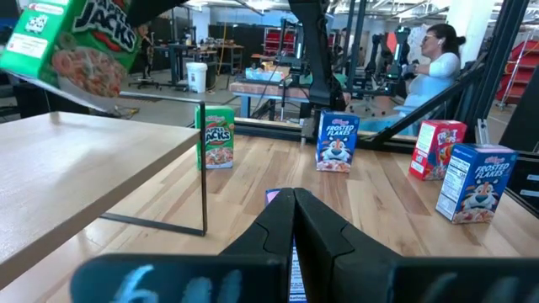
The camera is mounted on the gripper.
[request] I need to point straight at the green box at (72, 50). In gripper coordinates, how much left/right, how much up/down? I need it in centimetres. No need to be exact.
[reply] left 19 cm, up 6 cm
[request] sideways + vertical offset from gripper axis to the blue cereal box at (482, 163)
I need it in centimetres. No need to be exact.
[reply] right 30 cm, down 9 cm
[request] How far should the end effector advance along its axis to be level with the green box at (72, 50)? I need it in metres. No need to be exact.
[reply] about 0.16 m
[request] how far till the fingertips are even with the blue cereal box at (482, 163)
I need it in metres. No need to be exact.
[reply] about 0.27 m
